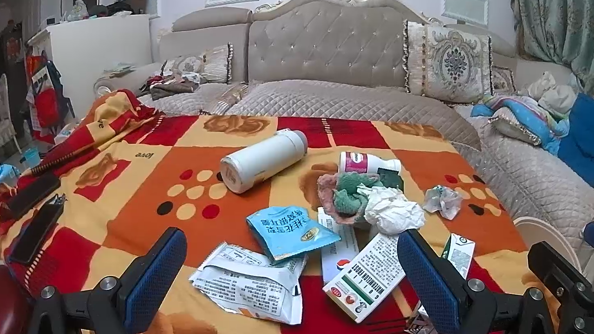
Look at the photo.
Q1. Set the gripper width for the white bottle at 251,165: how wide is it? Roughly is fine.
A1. The real width of the white bottle at 251,165 is roughly 6 centimeters.

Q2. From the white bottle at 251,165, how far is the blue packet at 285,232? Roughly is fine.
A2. In the real scene, the white bottle at 251,165 and the blue packet at 285,232 are separated by 14 centimeters, point to point.

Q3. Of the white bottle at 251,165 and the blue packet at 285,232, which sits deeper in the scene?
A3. Of the white bottle at 251,165 and the blue packet at 285,232, the more distant from the viewpoint is the white bottle.

